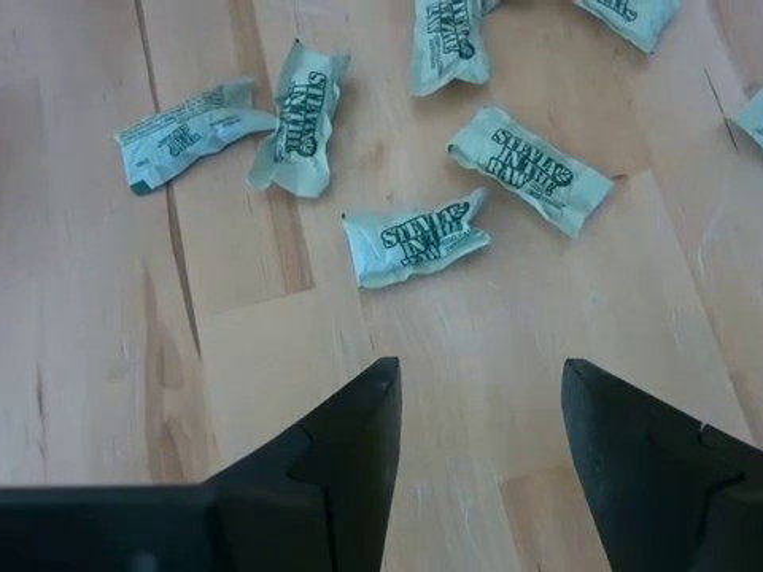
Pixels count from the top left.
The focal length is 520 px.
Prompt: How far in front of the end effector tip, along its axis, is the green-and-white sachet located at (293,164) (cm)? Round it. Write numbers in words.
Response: nine centimetres

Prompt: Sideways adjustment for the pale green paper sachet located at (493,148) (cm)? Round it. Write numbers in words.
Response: one centimetre right

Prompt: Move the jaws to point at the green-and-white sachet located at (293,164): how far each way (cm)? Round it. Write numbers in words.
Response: six centimetres left, three centimetres up

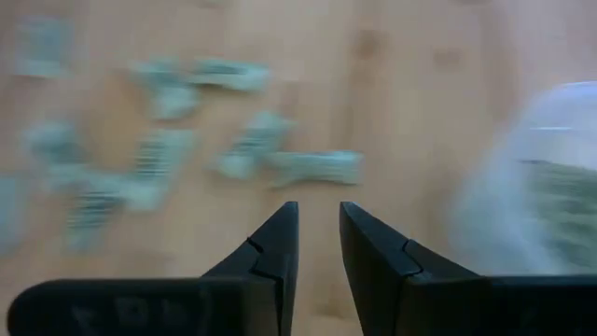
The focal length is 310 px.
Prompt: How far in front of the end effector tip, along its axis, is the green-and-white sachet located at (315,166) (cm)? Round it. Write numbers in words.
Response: eight centimetres

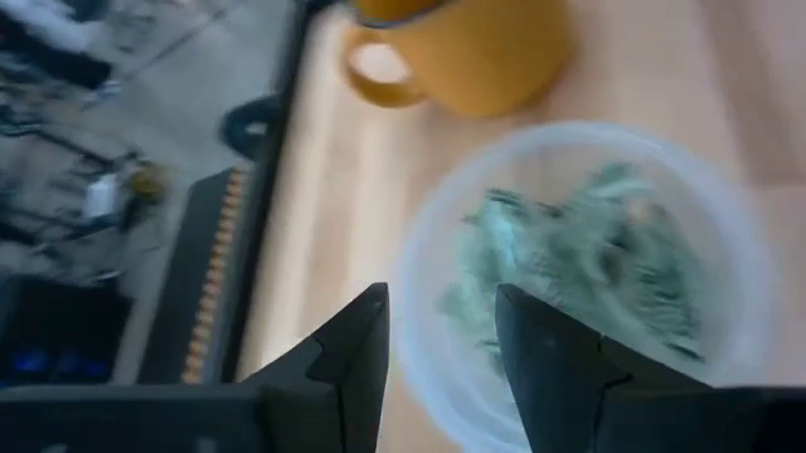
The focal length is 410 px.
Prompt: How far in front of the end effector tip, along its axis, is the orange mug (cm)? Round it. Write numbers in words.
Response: thirteen centimetres

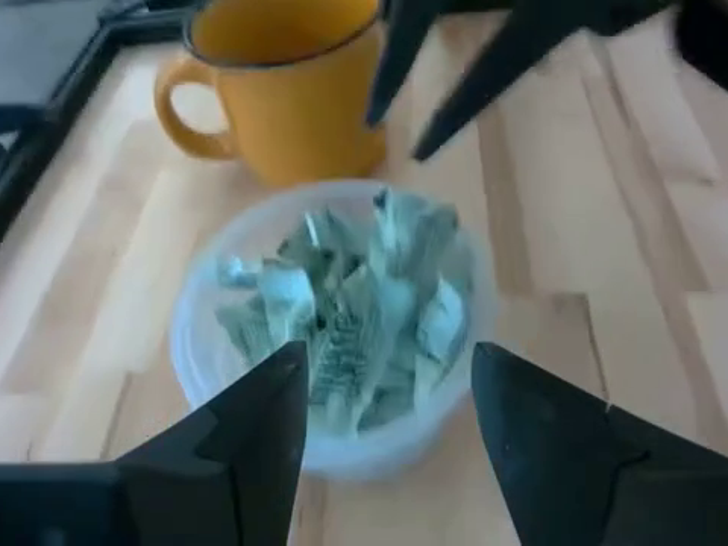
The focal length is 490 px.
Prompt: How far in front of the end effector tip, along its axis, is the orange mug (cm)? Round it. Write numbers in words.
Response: nineteen centimetres

